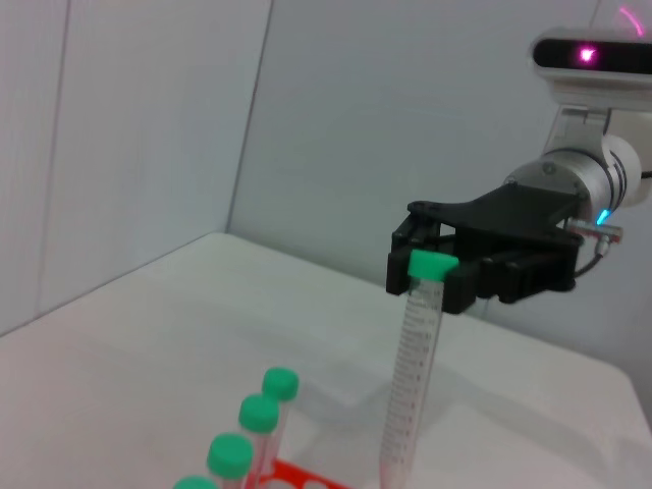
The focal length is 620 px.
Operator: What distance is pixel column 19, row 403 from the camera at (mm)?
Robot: 459
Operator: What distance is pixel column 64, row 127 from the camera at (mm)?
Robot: 507
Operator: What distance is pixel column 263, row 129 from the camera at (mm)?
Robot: 863
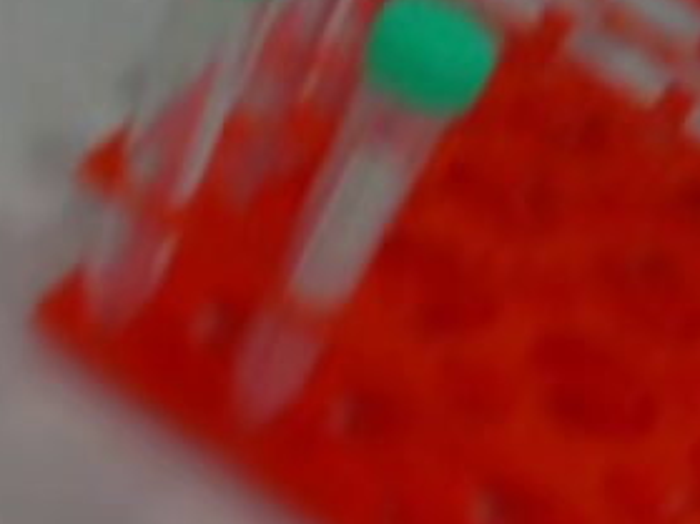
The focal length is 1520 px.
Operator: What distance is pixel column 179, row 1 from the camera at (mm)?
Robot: 263
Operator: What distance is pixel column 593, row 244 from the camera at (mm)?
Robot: 328
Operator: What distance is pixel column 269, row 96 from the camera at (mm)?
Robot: 310
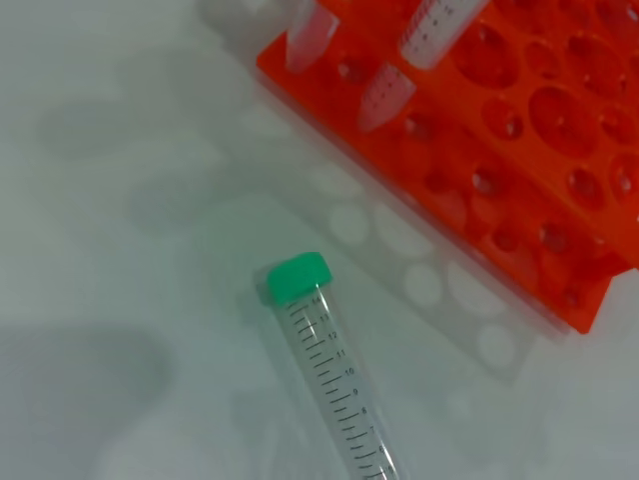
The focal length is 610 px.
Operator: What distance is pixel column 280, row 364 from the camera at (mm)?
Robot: 203
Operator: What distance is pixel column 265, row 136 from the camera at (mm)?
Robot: 233
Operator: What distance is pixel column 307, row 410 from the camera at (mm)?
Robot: 201
